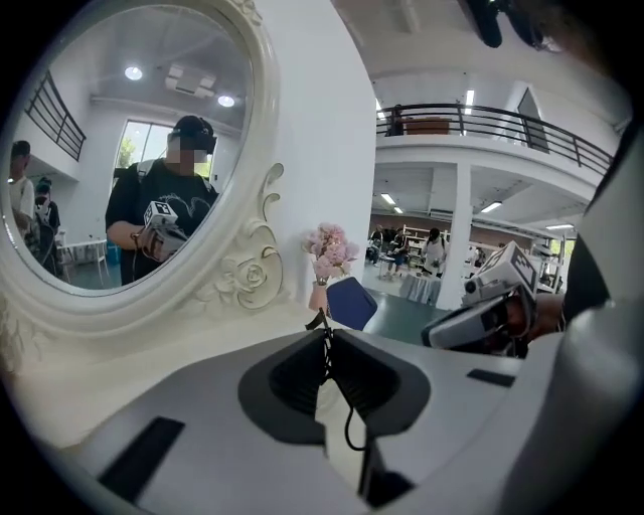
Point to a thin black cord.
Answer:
(347, 423)

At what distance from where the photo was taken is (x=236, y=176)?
221 millimetres

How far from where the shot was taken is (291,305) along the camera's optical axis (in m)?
0.373

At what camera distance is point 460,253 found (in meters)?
1.864

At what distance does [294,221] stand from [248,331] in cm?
28.3

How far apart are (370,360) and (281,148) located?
0.407 m

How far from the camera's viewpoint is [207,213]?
21.4cm

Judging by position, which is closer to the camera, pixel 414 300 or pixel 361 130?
pixel 361 130

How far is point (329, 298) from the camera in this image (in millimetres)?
623

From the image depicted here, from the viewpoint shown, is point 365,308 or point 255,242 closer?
point 255,242

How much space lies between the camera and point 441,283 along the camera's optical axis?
6.885 feet

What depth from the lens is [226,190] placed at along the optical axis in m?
0.224

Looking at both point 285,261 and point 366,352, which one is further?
point 285,261

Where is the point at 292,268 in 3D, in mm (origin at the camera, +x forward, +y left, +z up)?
(431, 93, -32)

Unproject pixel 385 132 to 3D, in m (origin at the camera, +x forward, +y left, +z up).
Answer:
(2.421, -1.225, 2.501)

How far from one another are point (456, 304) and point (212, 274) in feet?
9.923

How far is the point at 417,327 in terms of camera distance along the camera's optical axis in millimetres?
1646

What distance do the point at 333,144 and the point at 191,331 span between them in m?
0.635
